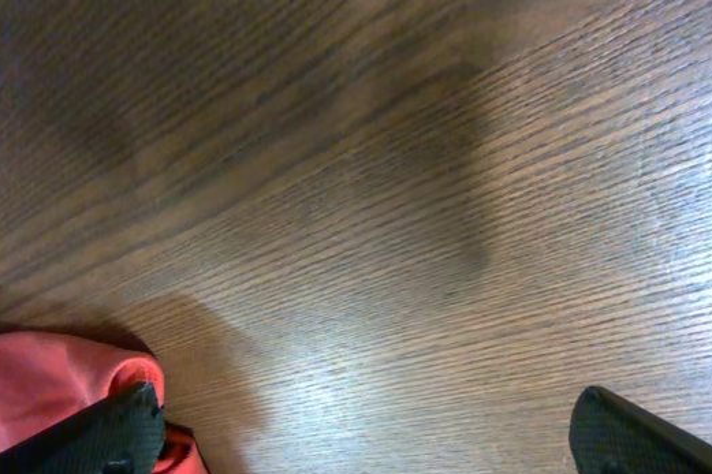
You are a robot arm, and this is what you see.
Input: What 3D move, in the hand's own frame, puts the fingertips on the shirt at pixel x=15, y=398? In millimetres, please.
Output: 163 millimeters to the left, 78 millimeters down and 82 millimeters forward
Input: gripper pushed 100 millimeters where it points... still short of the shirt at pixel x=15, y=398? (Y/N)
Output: N
